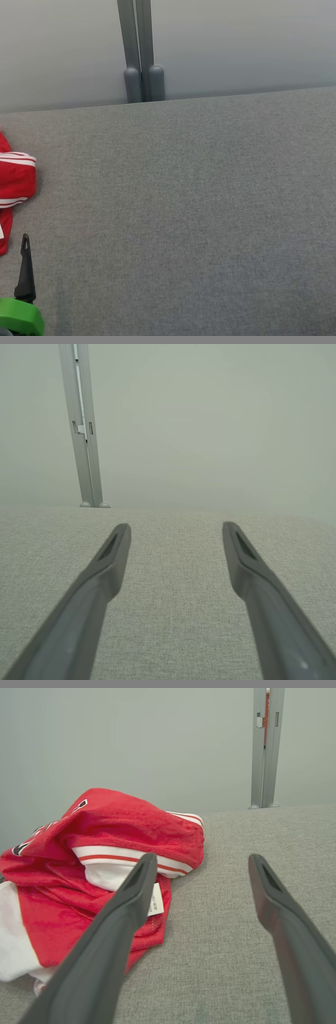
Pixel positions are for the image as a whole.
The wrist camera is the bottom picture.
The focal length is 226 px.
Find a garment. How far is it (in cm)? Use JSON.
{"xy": [83, 874], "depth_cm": 22.6}
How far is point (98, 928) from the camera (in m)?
0.068
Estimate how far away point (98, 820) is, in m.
0.205
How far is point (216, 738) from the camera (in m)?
0.639
